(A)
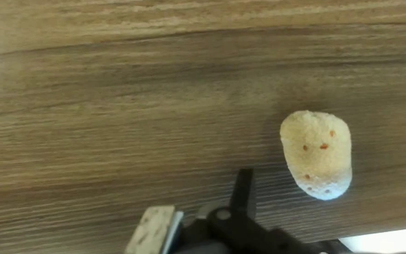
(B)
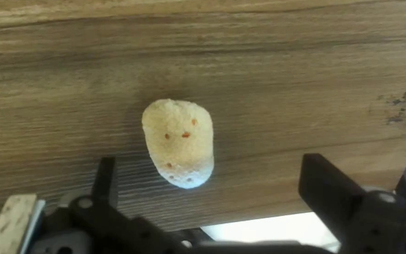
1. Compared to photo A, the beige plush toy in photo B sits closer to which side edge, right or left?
Left
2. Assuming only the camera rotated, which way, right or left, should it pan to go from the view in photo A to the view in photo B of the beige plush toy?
Right
